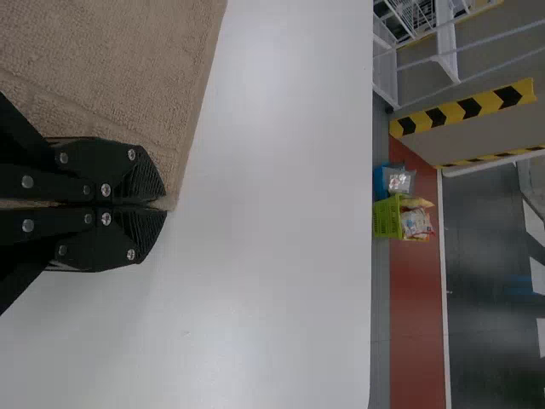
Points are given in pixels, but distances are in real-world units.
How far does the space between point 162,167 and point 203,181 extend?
0.031 meters

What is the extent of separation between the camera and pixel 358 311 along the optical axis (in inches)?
13.38

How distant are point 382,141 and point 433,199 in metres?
0.840

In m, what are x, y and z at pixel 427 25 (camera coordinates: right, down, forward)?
(0.954, -1.122, 2.106)

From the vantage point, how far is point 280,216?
28.4cm

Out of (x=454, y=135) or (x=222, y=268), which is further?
(x=454, y=135)

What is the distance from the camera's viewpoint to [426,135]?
224.1 centimetres

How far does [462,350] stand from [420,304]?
0.894 m

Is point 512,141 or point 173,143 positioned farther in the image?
point 512,141

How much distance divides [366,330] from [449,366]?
106.73 inches

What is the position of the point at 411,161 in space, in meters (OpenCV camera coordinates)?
(1.002, -0.305, 2.479)

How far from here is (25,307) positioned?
0.159m

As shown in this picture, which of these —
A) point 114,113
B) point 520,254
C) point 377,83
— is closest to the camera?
point 114,113

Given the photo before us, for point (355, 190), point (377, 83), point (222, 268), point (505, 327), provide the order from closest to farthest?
point (222, 268), point (355, 190), point (377, 83), point (505, 327)

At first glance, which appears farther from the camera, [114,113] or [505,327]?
[505,327]

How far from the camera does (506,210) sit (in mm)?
4490

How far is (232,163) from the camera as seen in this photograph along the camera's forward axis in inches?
10.14

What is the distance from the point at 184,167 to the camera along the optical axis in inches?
9.00

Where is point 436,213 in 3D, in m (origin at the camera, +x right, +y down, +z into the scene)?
(1.289, 0.088, 2.693)

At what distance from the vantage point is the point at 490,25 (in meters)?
1.940

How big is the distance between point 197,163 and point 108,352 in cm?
12.7

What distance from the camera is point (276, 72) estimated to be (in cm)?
30.6

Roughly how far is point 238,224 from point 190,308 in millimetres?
69
